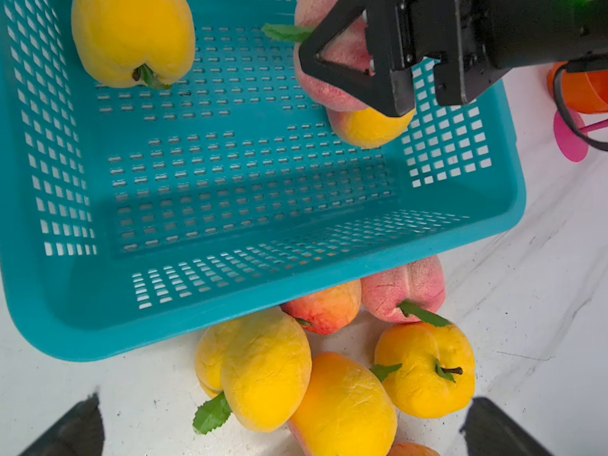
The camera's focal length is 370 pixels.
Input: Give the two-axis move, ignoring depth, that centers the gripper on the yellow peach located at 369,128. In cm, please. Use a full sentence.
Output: The alignment correction needed for the yellow peach located at 369,128 in the gripper's own frame is 7.9 centimetres right and 0.4 centimetres up.
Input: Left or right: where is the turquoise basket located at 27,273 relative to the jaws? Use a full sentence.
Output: Aligning the TCP with the turquoise basket located at 27,273 requires a shift to the left.
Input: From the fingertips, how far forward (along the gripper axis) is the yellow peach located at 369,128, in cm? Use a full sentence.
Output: In the gripper's forward direction, the gap from the tips to the yellow peach located at 369,128 measures 23.3 centimetres.
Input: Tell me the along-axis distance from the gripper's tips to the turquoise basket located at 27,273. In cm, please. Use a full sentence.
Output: Ignoring sideways offset, the turquoise basket located at 27,273 is ahead of the fingertips along the gripper's pointing direction by 6.9 centimetres.
